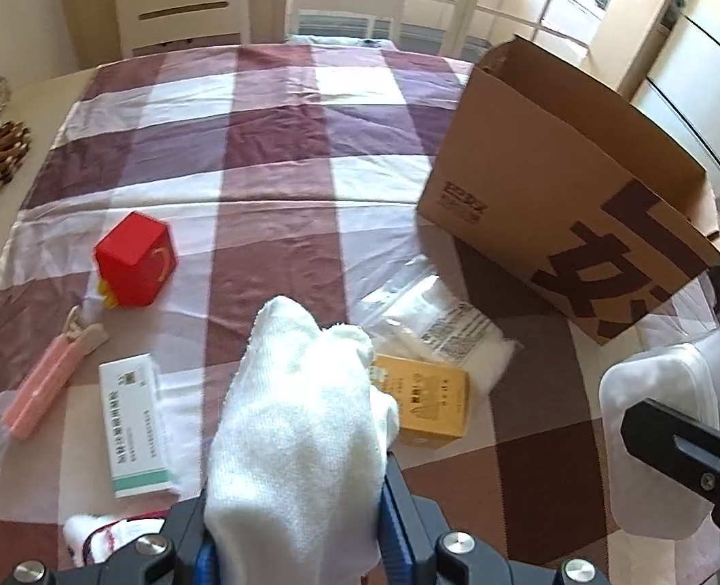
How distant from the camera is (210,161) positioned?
0.381 meters

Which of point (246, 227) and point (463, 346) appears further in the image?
point (246, 227)

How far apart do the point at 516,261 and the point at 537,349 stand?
78mm

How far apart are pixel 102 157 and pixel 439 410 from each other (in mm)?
405

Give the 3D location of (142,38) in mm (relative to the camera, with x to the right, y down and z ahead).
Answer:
(-558, -739, 892)

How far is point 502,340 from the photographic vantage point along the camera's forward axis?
0.292m

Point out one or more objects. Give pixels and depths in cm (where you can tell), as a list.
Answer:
- white medicine box (133,426): 21.5 cm
- yellow carton (428,399): 24.5 cm
- white towel (296,433): 8.8 cm
- clear bag (445,324)
- red cube box (136,259): 25.3 cm

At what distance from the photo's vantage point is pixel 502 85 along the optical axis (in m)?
0.246

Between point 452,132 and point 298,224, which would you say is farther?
point 298,224

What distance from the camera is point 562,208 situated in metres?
0.282

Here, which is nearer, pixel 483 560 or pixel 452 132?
pixel 483 560

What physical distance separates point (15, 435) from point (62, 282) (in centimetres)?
13.4

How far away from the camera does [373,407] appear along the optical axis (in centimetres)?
10.9

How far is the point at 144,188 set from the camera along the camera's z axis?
35.1 cm

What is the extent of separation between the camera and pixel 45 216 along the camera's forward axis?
318mm

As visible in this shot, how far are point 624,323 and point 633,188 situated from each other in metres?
0.138

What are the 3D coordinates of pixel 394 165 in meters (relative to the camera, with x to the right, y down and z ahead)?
(0.037, -0.132, 0.419)

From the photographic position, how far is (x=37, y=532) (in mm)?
184
